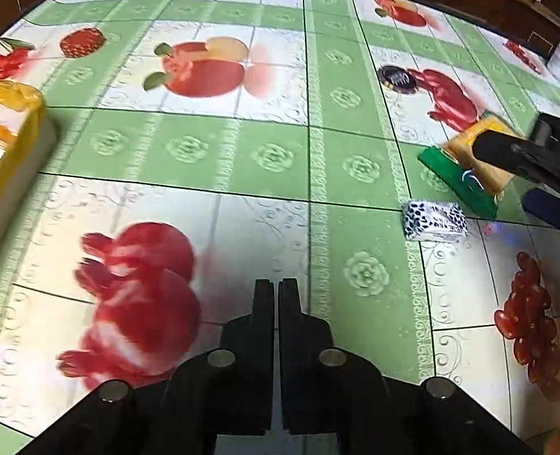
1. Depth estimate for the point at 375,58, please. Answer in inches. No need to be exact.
11 in
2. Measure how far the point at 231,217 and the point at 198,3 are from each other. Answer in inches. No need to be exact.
10 in
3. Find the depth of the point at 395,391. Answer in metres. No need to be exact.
0.07 m
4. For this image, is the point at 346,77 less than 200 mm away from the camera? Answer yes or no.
No
